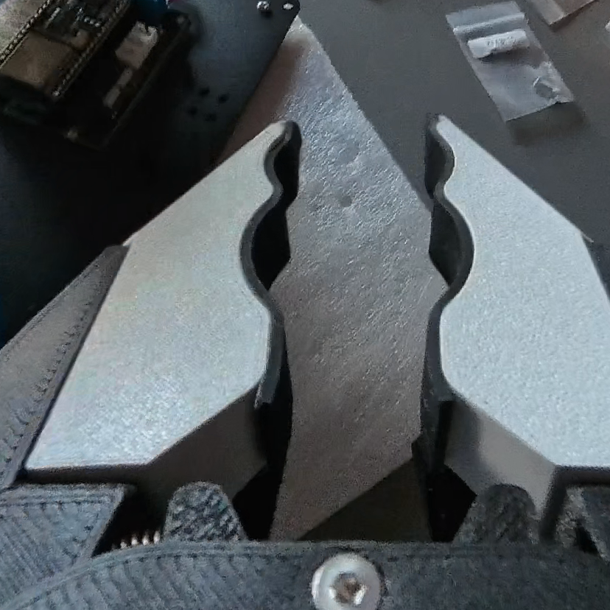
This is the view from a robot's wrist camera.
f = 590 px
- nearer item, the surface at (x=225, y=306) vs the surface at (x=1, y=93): the surface at (x=225, y=306)
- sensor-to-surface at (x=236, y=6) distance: 236 millimetres
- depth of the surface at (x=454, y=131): 118 millimetres
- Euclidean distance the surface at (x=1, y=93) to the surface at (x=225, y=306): 175 millimetres
